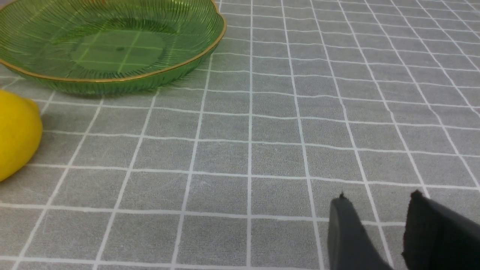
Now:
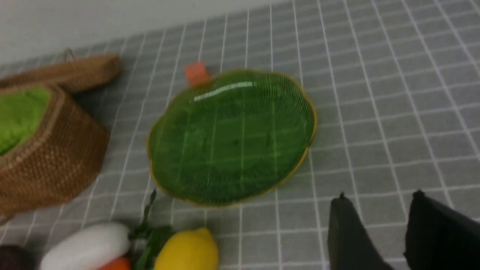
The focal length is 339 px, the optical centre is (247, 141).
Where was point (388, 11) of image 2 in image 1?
out of view
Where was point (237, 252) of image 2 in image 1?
[73, 150]
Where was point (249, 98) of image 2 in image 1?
[152, 14]
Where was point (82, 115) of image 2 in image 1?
out of view
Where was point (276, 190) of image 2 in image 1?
[156, 96]
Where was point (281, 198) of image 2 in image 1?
[158, 105]
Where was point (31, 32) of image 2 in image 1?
out of view
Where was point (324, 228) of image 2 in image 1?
[204, 139]
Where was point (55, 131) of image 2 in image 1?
out of view
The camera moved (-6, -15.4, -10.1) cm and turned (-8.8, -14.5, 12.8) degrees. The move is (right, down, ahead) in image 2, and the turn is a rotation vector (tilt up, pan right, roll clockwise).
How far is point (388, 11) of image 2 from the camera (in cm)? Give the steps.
In image 1: out of view, so can't triangulate
Depth ≈ 61.2 cm
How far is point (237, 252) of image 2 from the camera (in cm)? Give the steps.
In image 1: (73, 150)
Lens distortion: small
Corrected for the turn = (73, 150) rotated by (8.8, 14.5, -12.8) degrees = (170, 125)
Shift in y = 125 - 252 = -127 px
Pixels from centre = 125 - 141 = -16 px
Depth = (focal length * move down - pixels from centre * move ahead) / shift = (339 * (-15.4) - (-16) * (-10.1)) / (-127) = (-5220.6 - 161.6) / (-127) = -5382.2 / (-127) = 42.4 cm
